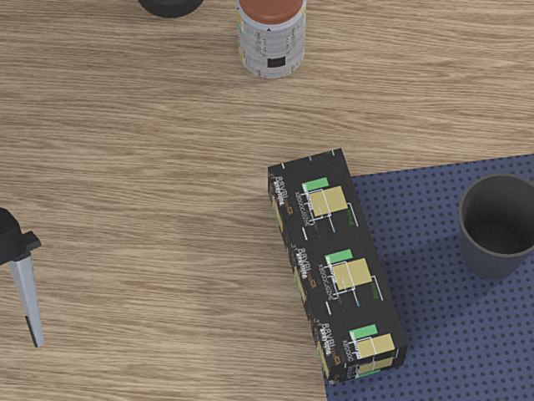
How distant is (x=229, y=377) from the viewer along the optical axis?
1.43 metres

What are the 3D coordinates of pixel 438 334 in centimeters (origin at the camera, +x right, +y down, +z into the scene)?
(16.8, 13.1, 144.8)

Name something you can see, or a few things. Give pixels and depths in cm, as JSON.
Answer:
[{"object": "box", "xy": [336, 266], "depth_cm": 141.3}]

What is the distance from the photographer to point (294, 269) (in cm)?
145.9

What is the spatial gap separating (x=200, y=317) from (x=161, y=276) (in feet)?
0.19

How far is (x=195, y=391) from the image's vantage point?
1428mm

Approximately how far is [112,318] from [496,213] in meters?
0.40

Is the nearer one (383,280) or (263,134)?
(383,280)

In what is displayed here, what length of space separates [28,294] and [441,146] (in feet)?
1.82

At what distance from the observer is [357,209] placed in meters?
1.44

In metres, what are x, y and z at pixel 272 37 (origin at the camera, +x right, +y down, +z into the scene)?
(0.005, -0.164, 1.486)

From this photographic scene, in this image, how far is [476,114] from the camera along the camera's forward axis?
5.087ft

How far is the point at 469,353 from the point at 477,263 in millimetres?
89

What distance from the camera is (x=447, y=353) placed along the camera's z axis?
56.69 inches

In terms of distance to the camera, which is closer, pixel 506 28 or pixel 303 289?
pixel 303 289

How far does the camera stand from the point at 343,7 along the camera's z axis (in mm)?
1605

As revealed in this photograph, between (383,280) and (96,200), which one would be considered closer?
(383,280)

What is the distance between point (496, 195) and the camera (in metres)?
1.45
